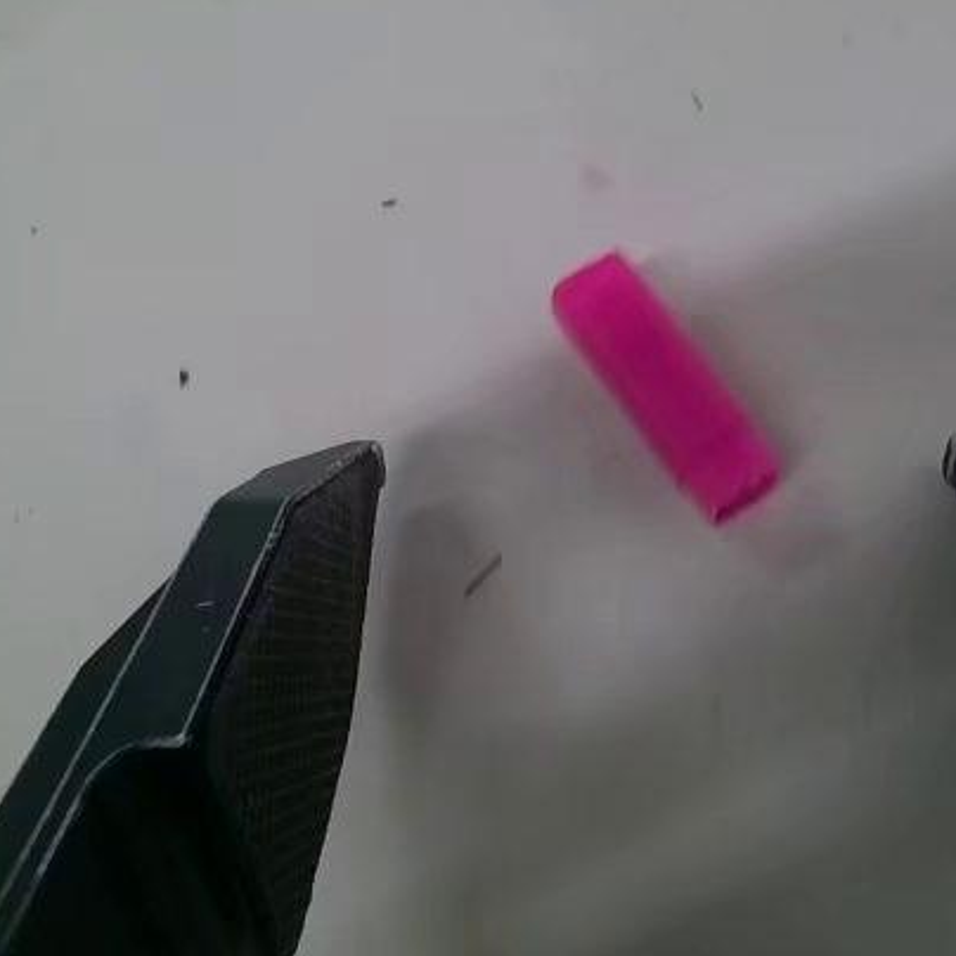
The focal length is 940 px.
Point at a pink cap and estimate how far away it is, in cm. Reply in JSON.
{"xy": [659, 375], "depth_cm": 10.5}
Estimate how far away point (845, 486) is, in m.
0.108
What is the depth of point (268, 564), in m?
0.069
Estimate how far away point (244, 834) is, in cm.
6.3
